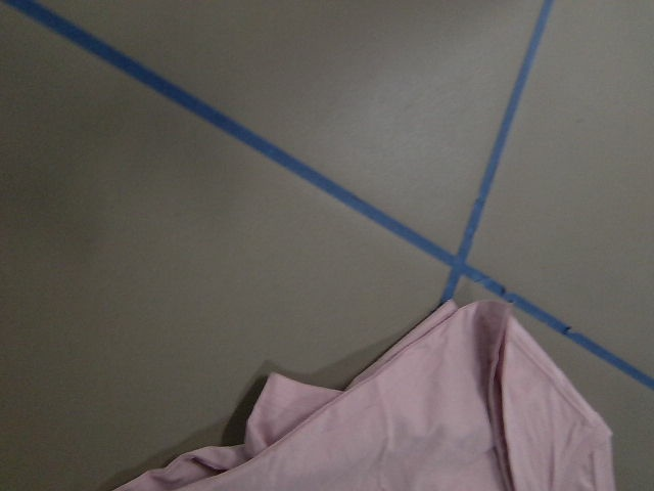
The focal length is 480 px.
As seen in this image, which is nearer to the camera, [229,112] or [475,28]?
[229,112]

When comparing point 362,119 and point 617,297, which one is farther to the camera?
point 617,297

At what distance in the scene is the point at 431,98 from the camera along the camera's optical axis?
0.990 ft

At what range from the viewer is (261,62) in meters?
0.27

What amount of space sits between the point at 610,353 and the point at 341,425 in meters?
0.21

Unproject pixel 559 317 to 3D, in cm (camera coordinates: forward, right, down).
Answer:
(32.2, 15.7, 4.7)

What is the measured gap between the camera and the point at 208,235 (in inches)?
10.04

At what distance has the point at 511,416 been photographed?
0.30m

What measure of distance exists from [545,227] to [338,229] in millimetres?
149

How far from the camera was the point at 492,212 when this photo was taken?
0.31 meters

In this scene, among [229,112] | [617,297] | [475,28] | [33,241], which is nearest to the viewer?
[33,241]

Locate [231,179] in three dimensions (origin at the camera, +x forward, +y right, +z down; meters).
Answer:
(0.260, -0.052, -0.038)

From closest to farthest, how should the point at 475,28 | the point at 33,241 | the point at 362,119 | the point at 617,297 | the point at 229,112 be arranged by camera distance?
the point at 33,241 → the point at 229,112 → the point at 362,119 → the point at 475,28 → the point at 617,297

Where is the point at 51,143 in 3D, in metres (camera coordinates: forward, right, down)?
(0.234, -0.136, -0.052)

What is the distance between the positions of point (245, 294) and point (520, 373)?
0.19 metres

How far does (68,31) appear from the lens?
238 mm

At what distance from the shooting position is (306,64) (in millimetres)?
276

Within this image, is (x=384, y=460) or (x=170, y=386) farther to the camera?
(x=384, y=460)

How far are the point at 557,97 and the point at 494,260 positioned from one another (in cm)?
12.6

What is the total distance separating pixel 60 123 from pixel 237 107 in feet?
0.29

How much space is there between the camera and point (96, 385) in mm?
234

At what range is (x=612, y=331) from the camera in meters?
0.34

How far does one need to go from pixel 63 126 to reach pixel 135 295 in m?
0.09
